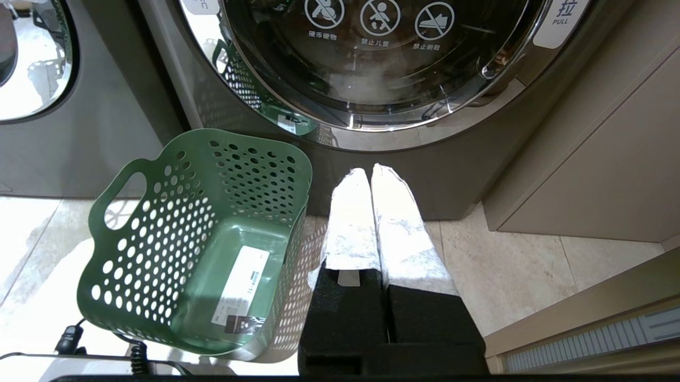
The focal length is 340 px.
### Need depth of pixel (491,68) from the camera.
50.5 cm

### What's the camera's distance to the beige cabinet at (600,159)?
63.6 cm

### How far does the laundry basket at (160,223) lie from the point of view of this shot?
63.1 cm

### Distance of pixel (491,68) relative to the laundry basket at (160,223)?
61.8 cm

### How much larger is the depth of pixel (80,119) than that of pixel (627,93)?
12.5 cm

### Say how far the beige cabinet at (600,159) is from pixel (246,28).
65.7 cm

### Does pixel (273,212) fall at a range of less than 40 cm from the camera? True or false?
false

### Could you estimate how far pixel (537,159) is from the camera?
68.7 cm

